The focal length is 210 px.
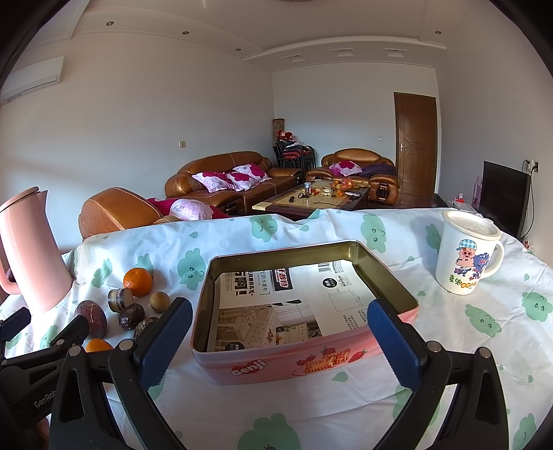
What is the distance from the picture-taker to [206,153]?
9.507ft

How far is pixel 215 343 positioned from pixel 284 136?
445.9 centimetres

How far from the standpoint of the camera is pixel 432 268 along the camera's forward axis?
0.274 meters

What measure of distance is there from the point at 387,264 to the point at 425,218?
0.437 ft

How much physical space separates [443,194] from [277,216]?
4.232 m

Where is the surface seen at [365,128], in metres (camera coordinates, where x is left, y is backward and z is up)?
(-1.724, -3.597, 2.197)

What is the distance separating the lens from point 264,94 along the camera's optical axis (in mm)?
3802

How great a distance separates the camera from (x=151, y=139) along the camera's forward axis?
206.4 centimetres

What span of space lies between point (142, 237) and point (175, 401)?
0.911ft

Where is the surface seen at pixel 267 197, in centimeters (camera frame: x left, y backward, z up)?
(14.9, -274.7, 54.0)

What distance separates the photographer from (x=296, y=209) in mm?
1626

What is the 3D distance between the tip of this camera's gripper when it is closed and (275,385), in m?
0.092

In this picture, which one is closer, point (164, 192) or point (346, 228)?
point (346, 228)

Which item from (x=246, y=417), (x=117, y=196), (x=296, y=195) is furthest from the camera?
(x=296, y=195)

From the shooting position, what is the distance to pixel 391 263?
0.975 ft

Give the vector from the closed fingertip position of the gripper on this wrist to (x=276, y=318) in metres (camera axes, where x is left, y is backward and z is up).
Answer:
(0.004, -0.096, -0.052)

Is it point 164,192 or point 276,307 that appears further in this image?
point 164,192

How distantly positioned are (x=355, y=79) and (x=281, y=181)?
2.814 meters

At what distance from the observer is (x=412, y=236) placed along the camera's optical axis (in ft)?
0.993

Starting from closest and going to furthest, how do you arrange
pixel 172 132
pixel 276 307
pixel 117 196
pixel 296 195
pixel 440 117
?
1. pixel 276 307
2. pixel 117 196
3. pixel 296 195
4. pixel 172 132
5. pixel 440 117

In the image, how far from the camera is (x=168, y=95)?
206.0 cm

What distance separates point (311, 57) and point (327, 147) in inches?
79.52

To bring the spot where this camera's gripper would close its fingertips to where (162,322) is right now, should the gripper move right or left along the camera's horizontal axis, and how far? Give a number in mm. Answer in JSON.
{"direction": "left", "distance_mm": 51}

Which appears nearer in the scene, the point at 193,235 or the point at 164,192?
the point at 193,235

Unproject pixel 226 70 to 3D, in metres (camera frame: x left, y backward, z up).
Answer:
(0.915, -2.779, 2.950)

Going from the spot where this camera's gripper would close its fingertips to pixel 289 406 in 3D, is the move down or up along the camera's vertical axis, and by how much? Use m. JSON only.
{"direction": "down", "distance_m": 0.097}

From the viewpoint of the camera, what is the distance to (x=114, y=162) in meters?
1.710
